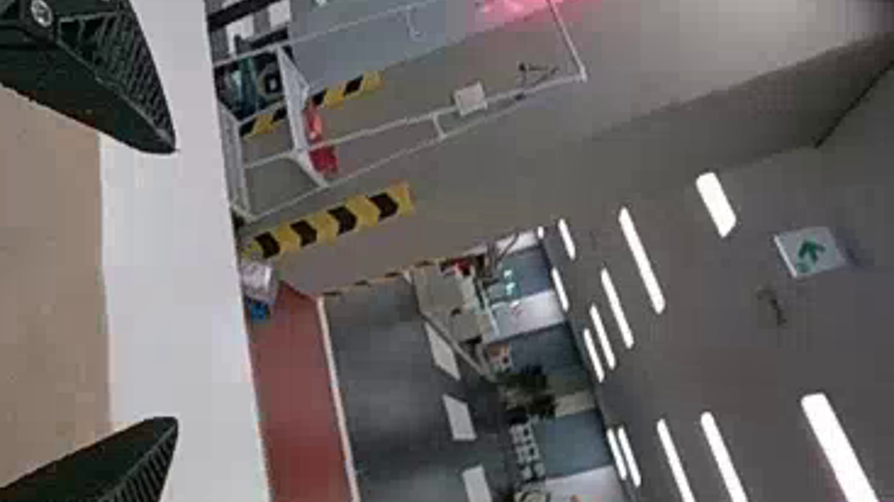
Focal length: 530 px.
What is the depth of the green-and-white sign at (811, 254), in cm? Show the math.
Physical size ≈ 21.5 cm
Edges: (805, 229), (816, 272)
Apparent size = √((816 − 805)² + (272 − 229)²) = 44 px
Depth = focal length × physical size / apparent size = 530 × 21.5 / 44 = 259.0 cm
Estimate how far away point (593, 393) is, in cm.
1447.9
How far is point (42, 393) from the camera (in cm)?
29.7
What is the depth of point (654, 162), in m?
2.391
